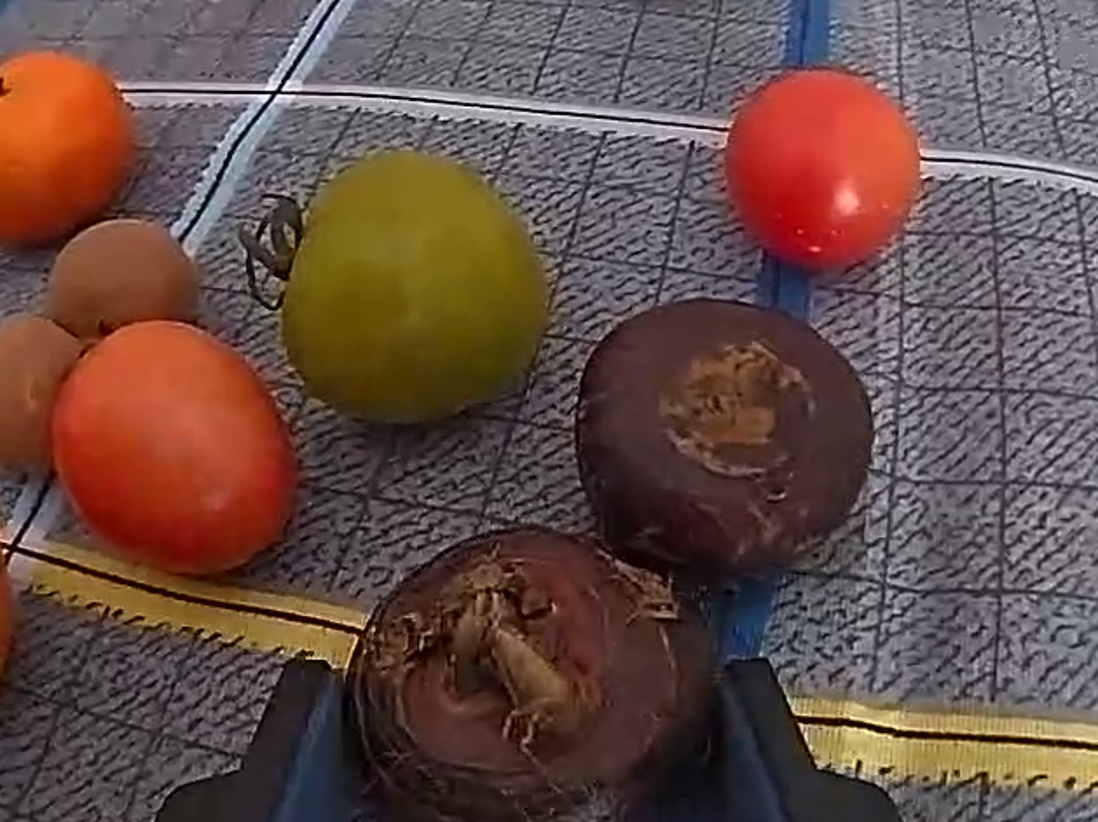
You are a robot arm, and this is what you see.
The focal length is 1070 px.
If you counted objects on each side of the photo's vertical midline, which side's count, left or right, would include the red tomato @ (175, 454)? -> left
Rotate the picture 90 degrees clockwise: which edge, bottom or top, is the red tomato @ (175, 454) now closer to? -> top
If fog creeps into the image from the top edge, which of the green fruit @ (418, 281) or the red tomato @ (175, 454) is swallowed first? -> the green fruit
